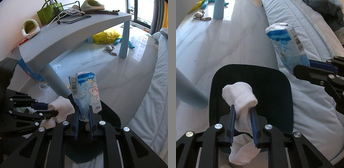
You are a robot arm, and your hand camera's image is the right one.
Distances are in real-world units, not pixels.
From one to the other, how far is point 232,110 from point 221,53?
20.06 inches

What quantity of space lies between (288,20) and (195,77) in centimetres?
53.2

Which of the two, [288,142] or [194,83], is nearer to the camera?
[288,142]

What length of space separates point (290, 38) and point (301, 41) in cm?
25.1

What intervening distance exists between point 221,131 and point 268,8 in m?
0.68

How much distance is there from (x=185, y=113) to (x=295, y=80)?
1.656 ft

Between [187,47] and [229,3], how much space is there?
67.1cm

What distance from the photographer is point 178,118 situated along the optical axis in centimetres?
32.5

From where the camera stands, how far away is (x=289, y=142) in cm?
6.9

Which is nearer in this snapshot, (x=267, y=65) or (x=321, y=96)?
(x=321, y=96)

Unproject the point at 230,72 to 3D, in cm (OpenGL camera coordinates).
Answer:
(-7.2, 2.8, -22.8)

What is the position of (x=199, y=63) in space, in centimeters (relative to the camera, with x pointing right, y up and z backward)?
(-33.1, 11.8, -45.2)

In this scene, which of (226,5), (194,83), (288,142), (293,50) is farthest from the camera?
(226,5)

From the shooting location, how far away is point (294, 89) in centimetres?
30.3

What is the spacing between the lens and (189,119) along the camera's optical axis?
0.35 meters

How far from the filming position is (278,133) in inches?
2.88

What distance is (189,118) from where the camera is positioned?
1.157 feet

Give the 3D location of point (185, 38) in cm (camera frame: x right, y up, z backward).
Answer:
(-47.7, 31.3, -44.7)

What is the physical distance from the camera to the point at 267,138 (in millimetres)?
71

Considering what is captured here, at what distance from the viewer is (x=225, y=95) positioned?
127mm

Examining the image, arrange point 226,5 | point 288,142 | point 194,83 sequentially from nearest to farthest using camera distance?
point 288,142
point 194,83
point 226,5

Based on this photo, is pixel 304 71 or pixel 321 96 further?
pixel 321 96

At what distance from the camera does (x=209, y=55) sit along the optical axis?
0.49 m
